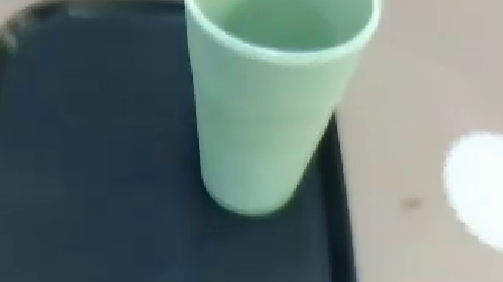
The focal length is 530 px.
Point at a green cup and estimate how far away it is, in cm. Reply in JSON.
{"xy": [280, 63], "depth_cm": 19.8}
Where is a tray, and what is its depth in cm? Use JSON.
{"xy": [91, 263], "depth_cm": 32.7}
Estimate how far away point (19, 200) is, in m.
0.348
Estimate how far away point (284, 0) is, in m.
0.265
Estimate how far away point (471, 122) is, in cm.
37.7
